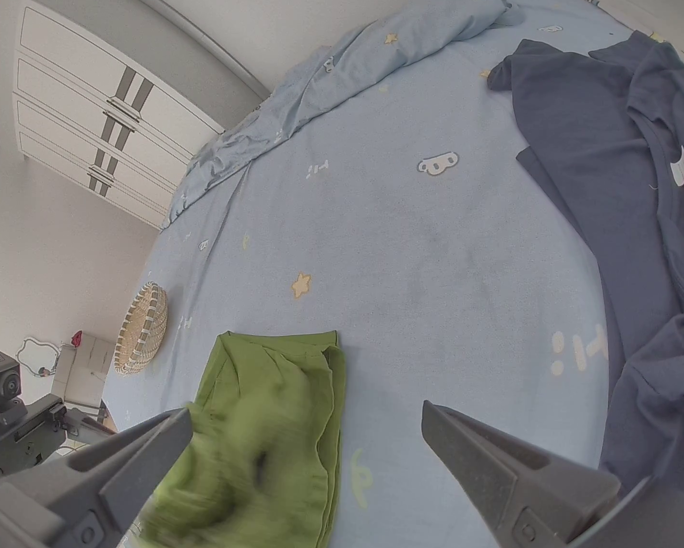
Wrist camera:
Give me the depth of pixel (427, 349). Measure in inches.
8.4 inches
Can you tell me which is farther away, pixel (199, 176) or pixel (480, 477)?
pixel (199, 176)
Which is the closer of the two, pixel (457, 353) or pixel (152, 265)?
pixel (457, 353)
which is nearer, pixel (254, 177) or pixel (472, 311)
pixel (472, 311)
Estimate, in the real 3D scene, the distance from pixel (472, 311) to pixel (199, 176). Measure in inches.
41.0 inches
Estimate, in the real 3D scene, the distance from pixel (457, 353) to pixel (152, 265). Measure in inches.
49.6 inches
